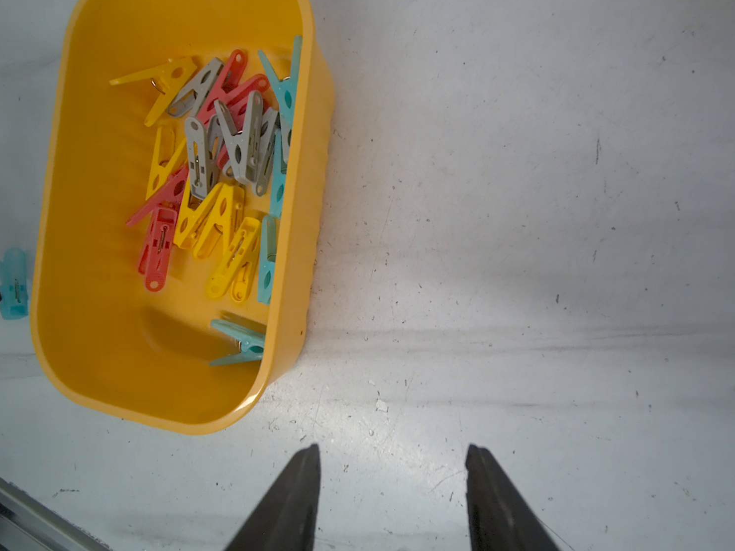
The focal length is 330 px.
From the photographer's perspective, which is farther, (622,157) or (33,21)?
(33,21)

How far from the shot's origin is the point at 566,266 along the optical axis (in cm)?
19.3

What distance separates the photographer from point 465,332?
20.9 centimetres

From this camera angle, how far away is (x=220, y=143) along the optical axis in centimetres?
24.9

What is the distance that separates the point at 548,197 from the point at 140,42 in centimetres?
29.0

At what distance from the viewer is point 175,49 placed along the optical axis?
10.10 inches

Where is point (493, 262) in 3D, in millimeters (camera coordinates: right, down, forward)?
(80, -8, 206)

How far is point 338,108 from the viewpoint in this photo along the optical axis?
0.240m

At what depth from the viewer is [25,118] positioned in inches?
12.80

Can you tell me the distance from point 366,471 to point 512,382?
4.38 inches

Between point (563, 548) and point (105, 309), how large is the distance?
335mm

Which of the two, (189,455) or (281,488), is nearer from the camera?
(281,488)

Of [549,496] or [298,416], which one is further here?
[298,416]

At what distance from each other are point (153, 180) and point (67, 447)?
221 mm

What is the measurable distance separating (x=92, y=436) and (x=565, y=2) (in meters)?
0.455

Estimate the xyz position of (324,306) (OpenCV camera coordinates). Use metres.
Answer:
(-0.029, 0.020, 0.237)

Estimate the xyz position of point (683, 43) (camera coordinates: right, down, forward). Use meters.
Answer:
(0.184, -0.126, 0.179)

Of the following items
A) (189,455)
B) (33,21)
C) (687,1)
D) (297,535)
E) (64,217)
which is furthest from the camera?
(33,21)

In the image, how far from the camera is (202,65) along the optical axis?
0.870 ft

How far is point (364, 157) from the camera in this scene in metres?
0.233

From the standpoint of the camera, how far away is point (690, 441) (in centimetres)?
17.2

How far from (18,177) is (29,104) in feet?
0.202

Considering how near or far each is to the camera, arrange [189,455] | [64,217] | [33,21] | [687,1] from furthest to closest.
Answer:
[33,21] > [189,455] > [64,217] > [687,1]
